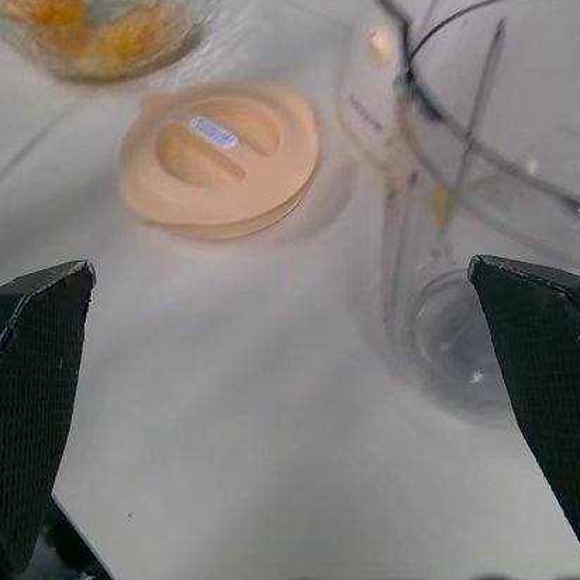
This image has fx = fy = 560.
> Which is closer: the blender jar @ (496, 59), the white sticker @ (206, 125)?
The closer one is the blender jar.
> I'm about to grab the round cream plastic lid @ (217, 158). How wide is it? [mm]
About 127 mm.
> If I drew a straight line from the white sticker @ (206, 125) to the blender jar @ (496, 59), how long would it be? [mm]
Looks like 202 mm.
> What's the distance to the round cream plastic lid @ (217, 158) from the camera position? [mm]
About 360 mm.
